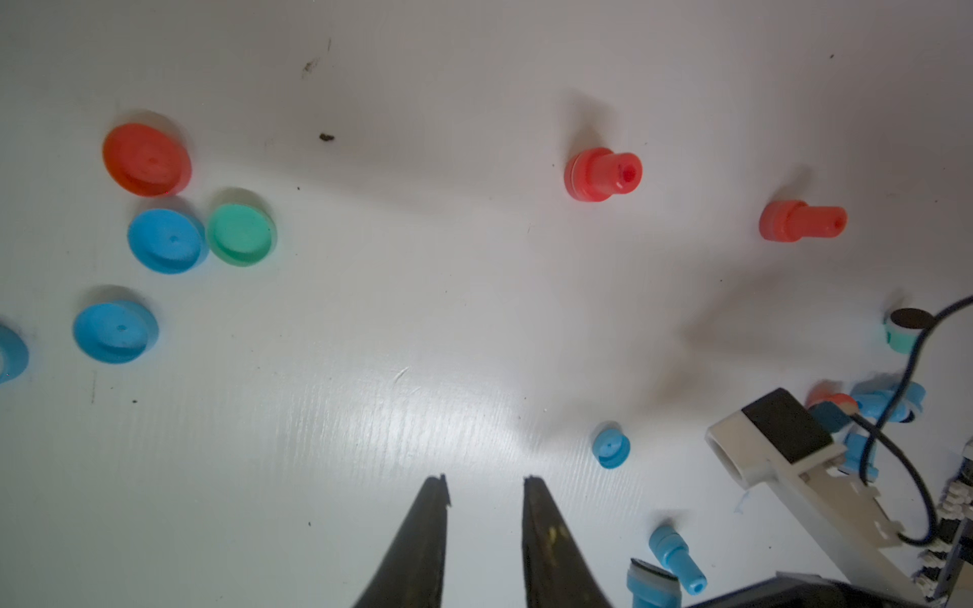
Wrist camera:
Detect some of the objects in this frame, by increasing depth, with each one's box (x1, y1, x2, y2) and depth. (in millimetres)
red plastic cap: [102, 123, 191, 197]; 141 mm
blue plastic cap: [128, 209, 208, 274]; 149 mm
blue plastic cap: [73, 300, 159, 364]; 153 mm
green plastic cap: [206, 204, 276, 267]; 155 mm
red plastic nozzle: [565, 148, 643, 202]; 174 mm
red plastic nozzle: [759, 200, 847, 242]; 218 mm
blue plastic cap: [592, 428, 630, 469]; 245 mm

